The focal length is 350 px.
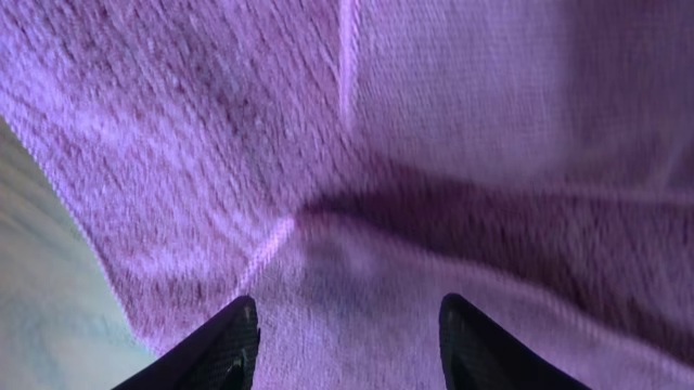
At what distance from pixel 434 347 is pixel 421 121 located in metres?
0.084

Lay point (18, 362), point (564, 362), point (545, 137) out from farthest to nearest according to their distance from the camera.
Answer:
point (18, 362), point (564, 362), point (545, 137)

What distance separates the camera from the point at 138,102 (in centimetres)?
11.8

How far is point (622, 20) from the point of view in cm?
10.2

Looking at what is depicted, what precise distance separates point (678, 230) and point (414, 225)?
0.284ft

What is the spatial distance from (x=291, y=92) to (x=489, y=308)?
10.3 centimetres

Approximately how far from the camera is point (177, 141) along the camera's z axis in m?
0.120

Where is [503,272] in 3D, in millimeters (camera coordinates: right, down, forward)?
(56, 28, 123)

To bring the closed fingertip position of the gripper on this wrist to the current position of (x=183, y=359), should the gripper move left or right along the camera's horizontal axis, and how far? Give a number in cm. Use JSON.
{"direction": "left", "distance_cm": 2.8}

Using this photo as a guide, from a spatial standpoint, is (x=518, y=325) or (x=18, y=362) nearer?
(x=518, y=325)

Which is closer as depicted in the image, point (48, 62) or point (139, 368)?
point (48, 62)

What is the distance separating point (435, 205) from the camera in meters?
0.119

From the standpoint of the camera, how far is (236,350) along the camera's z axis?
0.078 m

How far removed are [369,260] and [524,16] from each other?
90 mm

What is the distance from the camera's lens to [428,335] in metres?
0.131

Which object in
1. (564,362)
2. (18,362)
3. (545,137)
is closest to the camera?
(545,137)

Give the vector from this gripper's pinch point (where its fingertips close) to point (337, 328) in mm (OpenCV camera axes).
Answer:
(-2, 17, 39)

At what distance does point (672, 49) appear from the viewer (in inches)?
4.05

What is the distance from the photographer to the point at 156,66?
4.46 inches

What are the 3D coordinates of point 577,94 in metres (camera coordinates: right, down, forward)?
(0.071, -0.030, 0.106)

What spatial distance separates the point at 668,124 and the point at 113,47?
178mm

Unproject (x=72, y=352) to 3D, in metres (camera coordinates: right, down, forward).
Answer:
(-0.115, 0.067, 0.147)

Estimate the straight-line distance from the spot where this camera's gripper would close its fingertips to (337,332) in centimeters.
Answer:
4.3

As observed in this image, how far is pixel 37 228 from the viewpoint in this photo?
0.134 meters

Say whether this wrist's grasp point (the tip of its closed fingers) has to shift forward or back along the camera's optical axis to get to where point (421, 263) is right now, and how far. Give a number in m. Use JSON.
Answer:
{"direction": "forward", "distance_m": 0.030}

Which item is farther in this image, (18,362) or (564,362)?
(18,362)

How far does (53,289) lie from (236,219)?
8.6 cm
